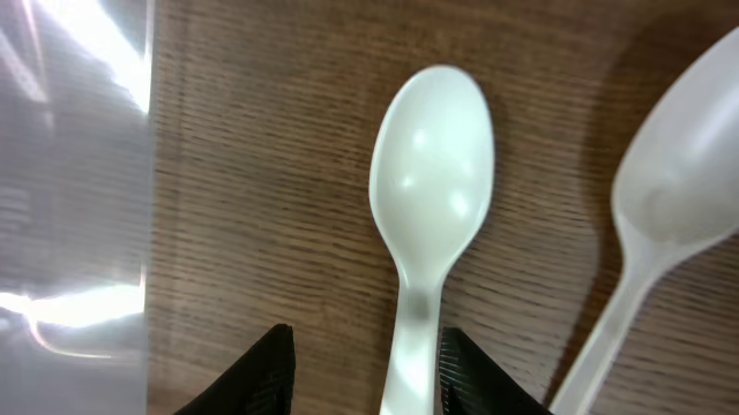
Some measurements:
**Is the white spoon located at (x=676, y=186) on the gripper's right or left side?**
Right

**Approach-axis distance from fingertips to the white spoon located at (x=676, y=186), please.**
1.5cm

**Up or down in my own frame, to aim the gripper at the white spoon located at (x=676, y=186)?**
Up

